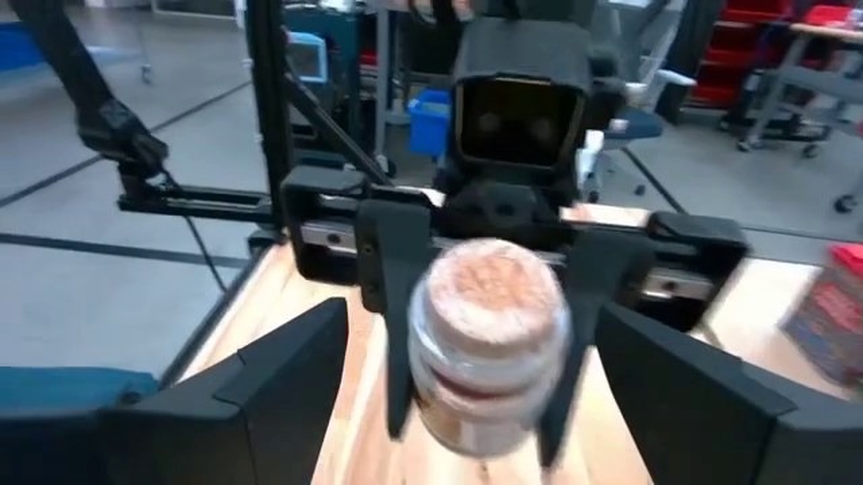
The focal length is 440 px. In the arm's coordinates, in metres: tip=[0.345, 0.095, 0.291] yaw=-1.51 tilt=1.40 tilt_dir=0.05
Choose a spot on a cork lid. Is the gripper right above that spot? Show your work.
Cork lid: at (495, 295)
Spot straight below the gripper: (475, 320)
Offset right in the image: about 0.003 m
Offset up in the image: about -0.005 m (as if seen from straight overhead; perspective puts the point's pixel above the landing spot)
Image right, in the arm's axes = (cos(yaw), sin(yaw)) = (cos(-1.51), sin(-1.51)) = (0.061, -0.998)
Image up, in the arm's axes = (-sin(yaw), cos(yaw)) = (0.998, 0.061)
Move = offset right * image right + offset up * image up = 0.003 * (0.061, -0.998) + (-0.005) * (0.998, 0.061) = (-0.005, -0.003) m
Target = tip + move = (0.345, 0.095) + (-0.005, -0.003) = (0.340, 0.092) m
Distance to move = sqrt((-0.005)^2 + (-0.003)^2) = 0.006 m
Lined up (within 0.02 m)? 0.006 < 0.02, so yes
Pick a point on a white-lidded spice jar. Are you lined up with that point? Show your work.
White-lidded spice jar: at (490, 337)
Spot straight below the gripper: (475, 320)
Offset right in the image: about 0.001 m
Offset up in the image: about -0.015 m
Image right, in the arm's axes = (cos(yaw), sin(yaw)) = (cos(-1.51), sin(-1.51)) = (0.061, -0.998)
Image up, in the arm's axes = (-sin(yaw), cos(yaw)) = (0.998, 0.061)
Move = offset right * image right + offset up * image up = 0.001 * (0.061, -0.998) + (-0.015) * (0.998, 0.061) = (-0.015, -0.002) m
Target = tip + move = (0.345, 0.095) + (-0.015, -0.002) = (0.330, 0.093) m
Distance to move = sqrt((-0.015)^2 + (-0.002)^2) = 0.015 m
Lined up (within 0.02 m)? 0.015 < 0.02, so yes
